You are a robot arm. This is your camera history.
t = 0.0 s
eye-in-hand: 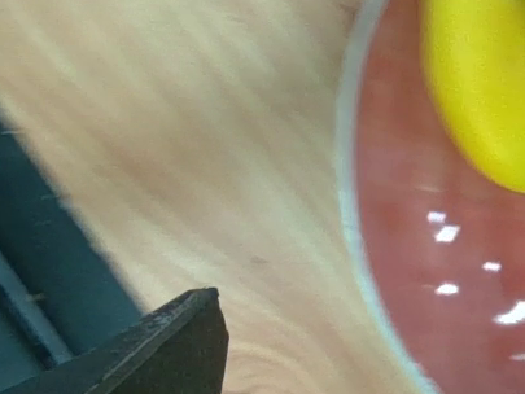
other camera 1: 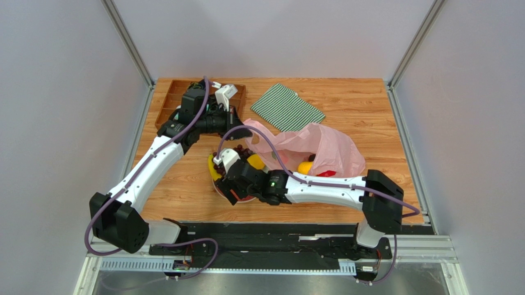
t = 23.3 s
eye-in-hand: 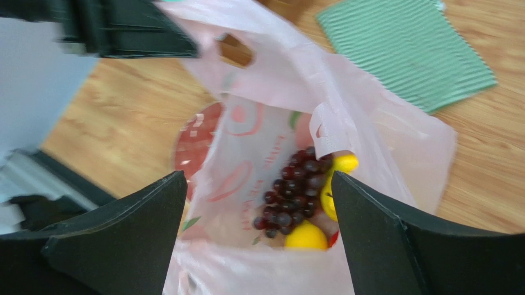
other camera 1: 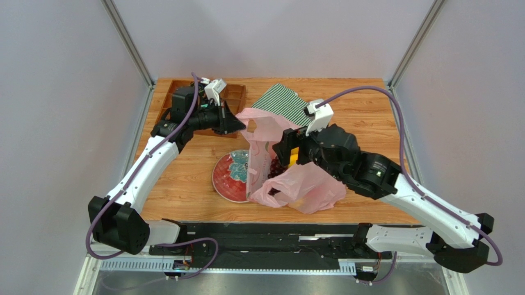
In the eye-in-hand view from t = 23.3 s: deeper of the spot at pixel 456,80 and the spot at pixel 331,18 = The spot at pixel 331,18
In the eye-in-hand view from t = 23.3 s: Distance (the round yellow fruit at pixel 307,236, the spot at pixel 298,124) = 16cm
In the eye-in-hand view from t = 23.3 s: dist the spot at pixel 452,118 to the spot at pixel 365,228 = 44cm
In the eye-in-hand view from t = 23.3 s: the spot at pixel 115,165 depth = 55cm
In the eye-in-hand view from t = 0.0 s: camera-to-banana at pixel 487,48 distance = 22cm
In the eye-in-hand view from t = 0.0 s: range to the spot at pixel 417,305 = 24cm
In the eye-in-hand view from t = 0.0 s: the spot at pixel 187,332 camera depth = 13cm
